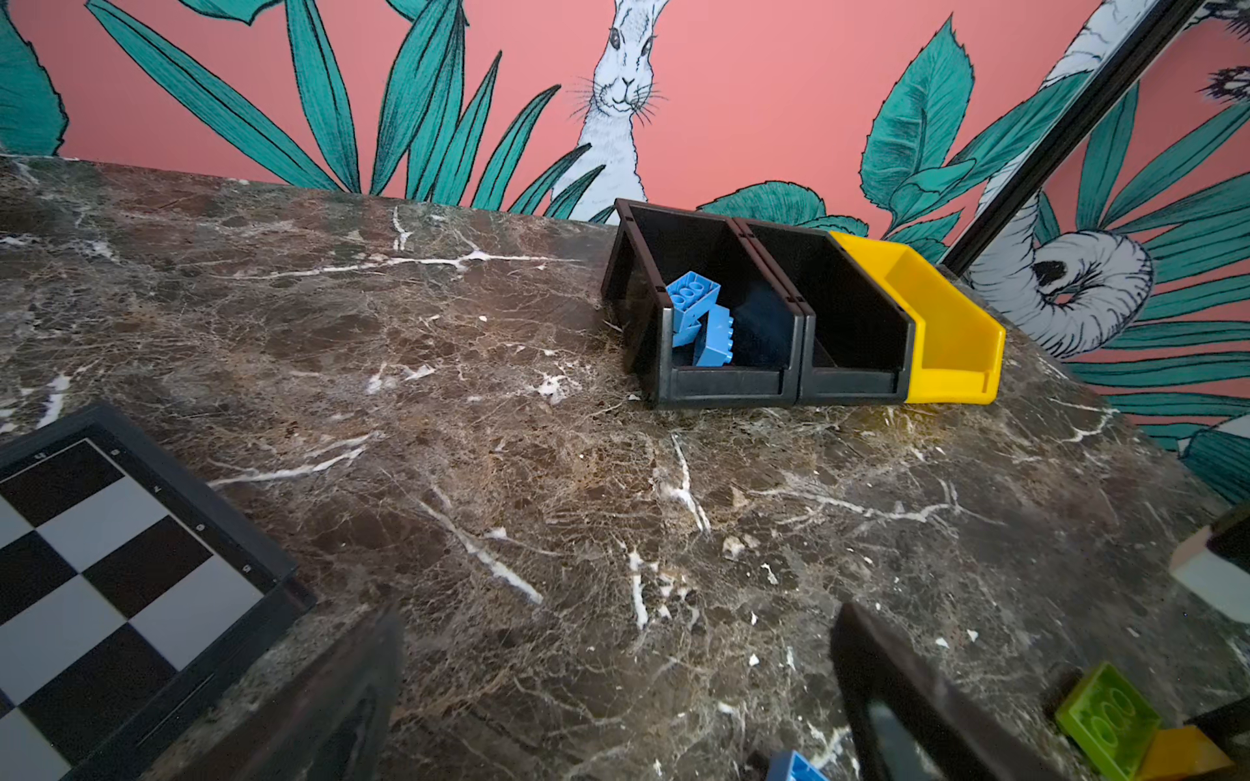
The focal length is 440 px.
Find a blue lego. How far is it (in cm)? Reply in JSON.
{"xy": [713, 345], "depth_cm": 35.5}
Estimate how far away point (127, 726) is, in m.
0.14
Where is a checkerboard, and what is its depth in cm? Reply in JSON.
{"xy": [127, 584], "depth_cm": 16.0}
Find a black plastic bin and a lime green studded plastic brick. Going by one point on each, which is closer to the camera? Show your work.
Black plastic bin: at (670, 242), depth ≈ 41.6 cm
Lime green studded plastic brick: at (1109, 720), depth ≈ 25.4 cm
Depths: 25.4 < 41.6
Closer: lime green studded plastic brick
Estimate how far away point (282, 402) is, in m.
0.26
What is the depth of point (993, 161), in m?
0.66
